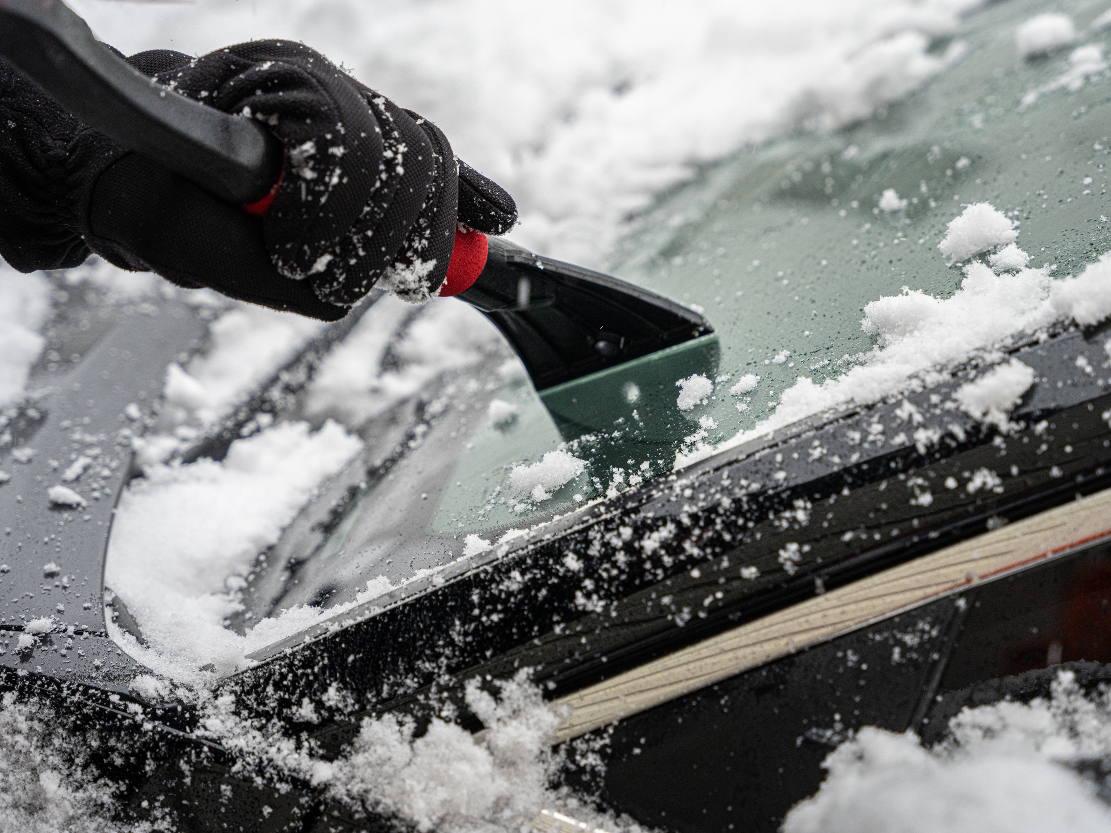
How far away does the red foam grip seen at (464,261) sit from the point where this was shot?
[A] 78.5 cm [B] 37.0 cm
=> [B]
